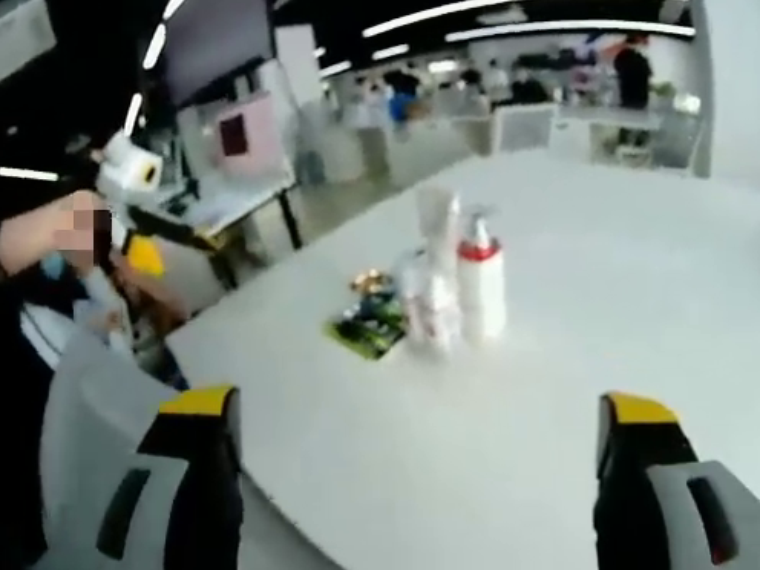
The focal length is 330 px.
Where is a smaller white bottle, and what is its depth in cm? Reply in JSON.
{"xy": [478, 252], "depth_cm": 32.3}
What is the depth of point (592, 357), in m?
0.313
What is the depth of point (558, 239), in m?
0.562
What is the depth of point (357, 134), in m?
3.682
